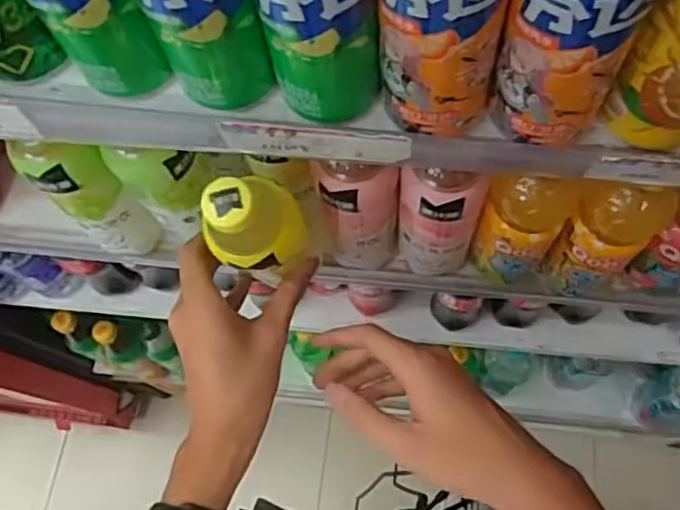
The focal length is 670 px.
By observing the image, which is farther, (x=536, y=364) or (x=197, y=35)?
(x=536, y=364)

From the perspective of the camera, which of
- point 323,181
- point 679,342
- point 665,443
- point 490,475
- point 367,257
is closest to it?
point 490,475

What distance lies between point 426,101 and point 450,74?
0.02 m

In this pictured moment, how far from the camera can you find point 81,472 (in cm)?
158.2

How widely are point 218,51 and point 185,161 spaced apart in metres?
0.15

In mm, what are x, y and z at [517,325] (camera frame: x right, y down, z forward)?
(225, 88, 829)

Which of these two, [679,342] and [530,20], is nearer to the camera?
[530,20]

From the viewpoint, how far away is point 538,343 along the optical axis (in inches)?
33.09

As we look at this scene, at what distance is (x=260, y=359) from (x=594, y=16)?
298mm

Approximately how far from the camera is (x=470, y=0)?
250 mm

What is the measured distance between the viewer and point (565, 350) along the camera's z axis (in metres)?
0.85

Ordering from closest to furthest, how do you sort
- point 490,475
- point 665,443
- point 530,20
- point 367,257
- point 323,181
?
1. point 530,20
2. point 490,475
3. point 323,181
4. point 367,257
5. point 665,443

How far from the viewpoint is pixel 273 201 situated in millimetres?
406

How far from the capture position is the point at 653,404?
3.253 feet

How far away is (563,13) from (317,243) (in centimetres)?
33.6

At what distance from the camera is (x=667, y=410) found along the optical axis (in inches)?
38.31

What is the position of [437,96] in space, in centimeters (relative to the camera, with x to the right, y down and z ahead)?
(4.7, -7.5, 31.0)

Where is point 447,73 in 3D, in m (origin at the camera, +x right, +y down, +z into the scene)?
(0.049, -0.082, 0.293)

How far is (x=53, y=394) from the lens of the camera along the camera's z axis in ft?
4.35

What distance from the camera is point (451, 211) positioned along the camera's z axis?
17.25 inches

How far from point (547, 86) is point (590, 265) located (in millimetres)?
236

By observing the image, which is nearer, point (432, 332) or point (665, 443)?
point (432, 332)

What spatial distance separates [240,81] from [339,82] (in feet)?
0.18
